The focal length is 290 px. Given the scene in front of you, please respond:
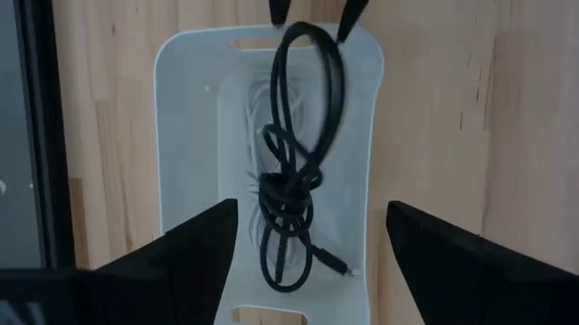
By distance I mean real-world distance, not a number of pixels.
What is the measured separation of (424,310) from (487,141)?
187 millimetres

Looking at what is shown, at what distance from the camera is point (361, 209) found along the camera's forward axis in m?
0.242

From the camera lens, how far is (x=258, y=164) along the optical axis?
0.810 feet

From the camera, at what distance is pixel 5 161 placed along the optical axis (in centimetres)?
28.7

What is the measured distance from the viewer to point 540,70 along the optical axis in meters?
0.211

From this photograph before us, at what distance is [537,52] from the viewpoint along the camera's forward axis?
0.211 meters

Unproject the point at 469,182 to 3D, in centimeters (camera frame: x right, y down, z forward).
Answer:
(13.8, 1.4, 22.7)

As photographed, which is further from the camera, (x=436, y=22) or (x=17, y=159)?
(x=17, y=159)

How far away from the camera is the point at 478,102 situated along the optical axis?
0.220 meters

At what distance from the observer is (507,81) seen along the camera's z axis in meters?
0.216

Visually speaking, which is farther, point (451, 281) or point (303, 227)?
point (303, 227)

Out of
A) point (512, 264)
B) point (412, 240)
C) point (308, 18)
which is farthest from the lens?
point (308, 18)

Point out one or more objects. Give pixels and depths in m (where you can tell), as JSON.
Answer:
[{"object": "pale coil", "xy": [256, 116], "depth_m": 0.246}, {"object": "black coiled cable", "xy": [289, 181]}]

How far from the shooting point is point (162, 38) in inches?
10.19

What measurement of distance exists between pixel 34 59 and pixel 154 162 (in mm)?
146

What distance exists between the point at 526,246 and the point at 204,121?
0.274m

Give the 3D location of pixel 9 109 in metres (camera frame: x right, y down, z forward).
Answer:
(-0.273, -0.054, 0.281)

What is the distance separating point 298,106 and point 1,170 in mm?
304
